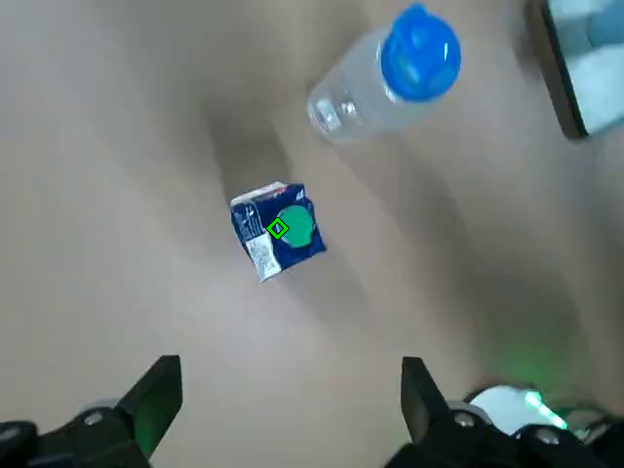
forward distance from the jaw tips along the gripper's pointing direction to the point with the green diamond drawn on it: 18.5 cm
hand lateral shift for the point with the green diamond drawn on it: Left 2.7 cm
